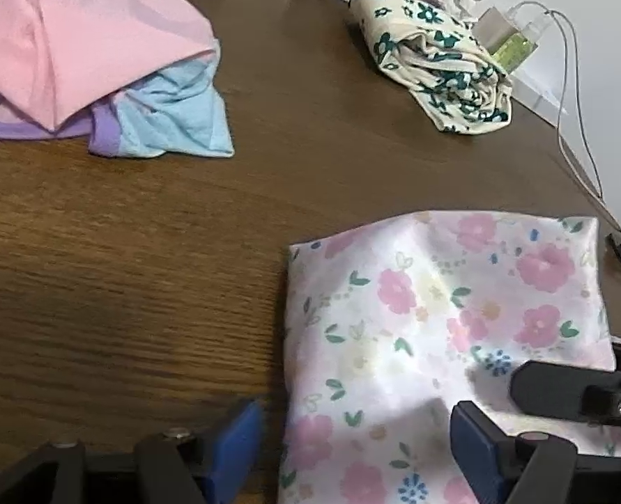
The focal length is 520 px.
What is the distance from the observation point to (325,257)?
0.619 feet

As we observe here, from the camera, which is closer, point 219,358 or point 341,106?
point 219,358

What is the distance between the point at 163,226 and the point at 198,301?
1.45 inches

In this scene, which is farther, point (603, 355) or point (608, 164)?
point (608, 164)

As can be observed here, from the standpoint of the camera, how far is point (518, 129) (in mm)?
591

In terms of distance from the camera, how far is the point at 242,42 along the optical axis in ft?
1.129

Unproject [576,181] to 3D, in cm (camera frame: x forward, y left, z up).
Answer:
(60.7, -34.3, 9.7)

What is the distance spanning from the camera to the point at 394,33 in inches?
16.16

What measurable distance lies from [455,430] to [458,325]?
55mm

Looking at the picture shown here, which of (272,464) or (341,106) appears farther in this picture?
(341,106)

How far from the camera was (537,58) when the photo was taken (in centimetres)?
69.9

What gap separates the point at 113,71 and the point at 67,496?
0.181 meters

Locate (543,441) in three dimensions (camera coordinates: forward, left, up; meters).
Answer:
(0.095, -0.048, -0.039)

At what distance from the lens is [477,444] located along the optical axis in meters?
0.111

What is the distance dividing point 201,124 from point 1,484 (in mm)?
199

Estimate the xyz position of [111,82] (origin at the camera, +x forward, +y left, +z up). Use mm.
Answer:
(202, 86, 73)

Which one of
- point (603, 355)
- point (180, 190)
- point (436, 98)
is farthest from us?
point (436, 98)

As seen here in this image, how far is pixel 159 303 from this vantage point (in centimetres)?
18.5

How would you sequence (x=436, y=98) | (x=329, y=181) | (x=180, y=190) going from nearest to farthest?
(x=180, y=190) → (x=329, y=181) → (x=436, y=98)

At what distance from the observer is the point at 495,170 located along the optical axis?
45.1cm

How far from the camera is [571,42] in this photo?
0.683 meters

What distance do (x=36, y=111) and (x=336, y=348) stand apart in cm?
15.2

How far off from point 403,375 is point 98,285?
11.0 cm
